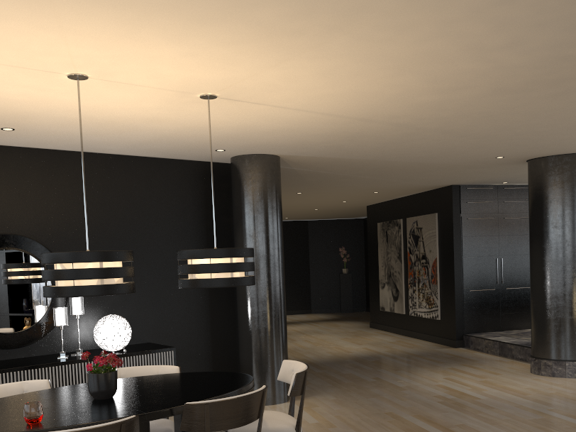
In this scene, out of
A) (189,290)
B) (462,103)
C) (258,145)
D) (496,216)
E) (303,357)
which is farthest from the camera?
(496,216)

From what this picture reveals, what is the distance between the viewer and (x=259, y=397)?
3.69 metres

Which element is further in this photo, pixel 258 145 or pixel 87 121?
pixel 258 145

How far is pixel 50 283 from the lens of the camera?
238 inches

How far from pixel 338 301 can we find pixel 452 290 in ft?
26.2

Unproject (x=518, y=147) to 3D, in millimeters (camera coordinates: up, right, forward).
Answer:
(758, 2562, 7021)

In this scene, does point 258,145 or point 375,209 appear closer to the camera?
point 258,145

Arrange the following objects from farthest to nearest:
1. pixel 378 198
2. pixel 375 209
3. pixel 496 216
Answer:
pixel 375 209
pixel 378 198
pixel 496 216

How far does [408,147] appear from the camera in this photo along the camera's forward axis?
6.83 m

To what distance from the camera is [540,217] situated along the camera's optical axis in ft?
25.5

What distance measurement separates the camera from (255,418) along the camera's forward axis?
3680mm

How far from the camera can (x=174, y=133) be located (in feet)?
18.6

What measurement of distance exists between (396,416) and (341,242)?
12422 mm

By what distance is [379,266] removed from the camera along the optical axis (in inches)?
523

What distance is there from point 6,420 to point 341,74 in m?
2.83

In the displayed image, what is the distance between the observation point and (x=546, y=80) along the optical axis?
172 inches

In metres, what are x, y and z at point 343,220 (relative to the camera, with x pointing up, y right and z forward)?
(-0.15, 1.63, 18.35)

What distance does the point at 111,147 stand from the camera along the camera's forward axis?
6.26 meters

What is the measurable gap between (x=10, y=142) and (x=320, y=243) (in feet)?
42.7

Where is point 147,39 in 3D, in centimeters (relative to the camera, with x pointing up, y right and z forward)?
(89, -72, 337)

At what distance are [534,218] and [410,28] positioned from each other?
527cm

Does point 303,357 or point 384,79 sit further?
point 303,357

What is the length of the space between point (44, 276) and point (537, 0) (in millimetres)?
2990
